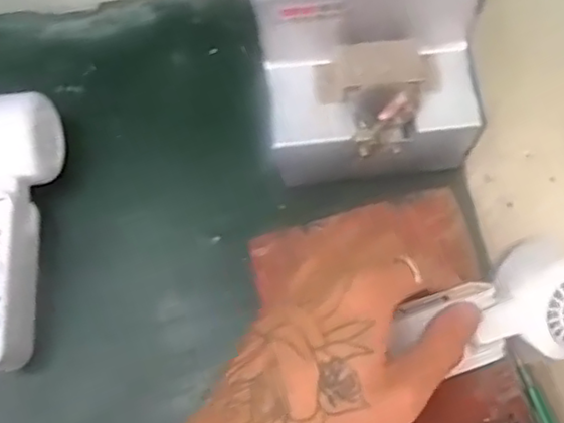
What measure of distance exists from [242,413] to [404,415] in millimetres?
72

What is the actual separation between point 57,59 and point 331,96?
21.6cm

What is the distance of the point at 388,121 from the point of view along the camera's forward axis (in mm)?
361

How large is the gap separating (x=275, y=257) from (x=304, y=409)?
0.117m

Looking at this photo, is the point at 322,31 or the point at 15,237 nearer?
the point at 322,31

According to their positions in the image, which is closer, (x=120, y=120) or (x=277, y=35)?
(x=277, y=35)

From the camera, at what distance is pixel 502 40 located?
0.448 metres

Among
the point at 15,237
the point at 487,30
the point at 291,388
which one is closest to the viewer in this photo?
the point at 291,388

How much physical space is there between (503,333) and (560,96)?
0.655 feet

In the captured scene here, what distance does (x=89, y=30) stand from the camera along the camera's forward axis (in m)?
0.475

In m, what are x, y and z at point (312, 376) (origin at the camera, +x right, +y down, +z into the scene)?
(0.014, 0.070, 0.282)

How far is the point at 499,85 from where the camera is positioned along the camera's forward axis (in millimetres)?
441

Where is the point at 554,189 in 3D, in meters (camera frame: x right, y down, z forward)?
(0.187, -0.015, 0.420)

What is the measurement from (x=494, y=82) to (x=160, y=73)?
240 mm

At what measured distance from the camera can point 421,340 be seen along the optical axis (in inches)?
12.14

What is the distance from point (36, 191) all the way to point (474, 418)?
0.302m

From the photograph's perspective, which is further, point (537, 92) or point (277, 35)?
point (537, 92)

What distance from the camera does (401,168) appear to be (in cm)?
42.9

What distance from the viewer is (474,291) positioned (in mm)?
341

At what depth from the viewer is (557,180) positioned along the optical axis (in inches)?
16.60

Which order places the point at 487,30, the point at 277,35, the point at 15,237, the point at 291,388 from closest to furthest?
1. the point at 291,388
2. the point at 277,35
3. the point at 15,237
4. the point at 487,30

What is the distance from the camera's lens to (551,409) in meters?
0.380

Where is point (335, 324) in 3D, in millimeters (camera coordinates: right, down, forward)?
(24, 49, 286)
